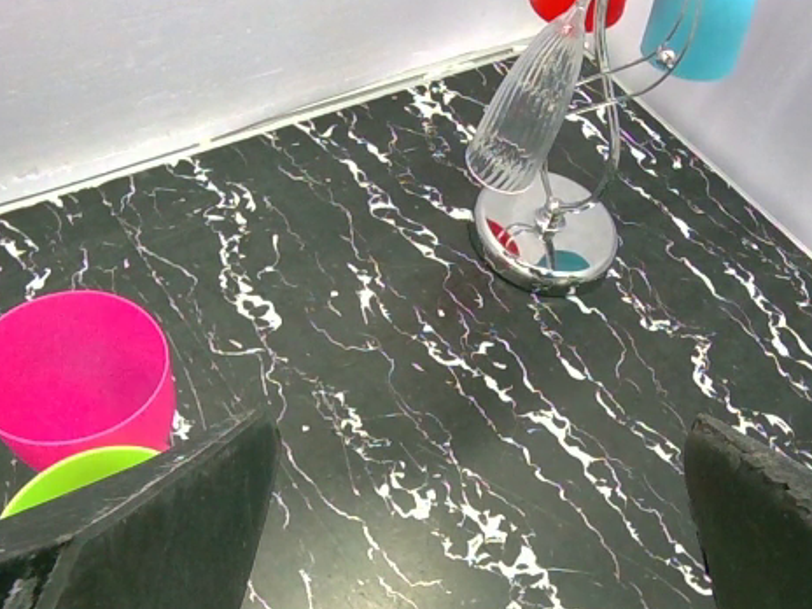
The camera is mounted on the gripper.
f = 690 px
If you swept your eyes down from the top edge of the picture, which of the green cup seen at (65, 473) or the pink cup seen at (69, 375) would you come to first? the pink cup
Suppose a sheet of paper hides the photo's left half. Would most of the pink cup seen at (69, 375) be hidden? yes
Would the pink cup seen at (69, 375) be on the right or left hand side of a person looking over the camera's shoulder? left
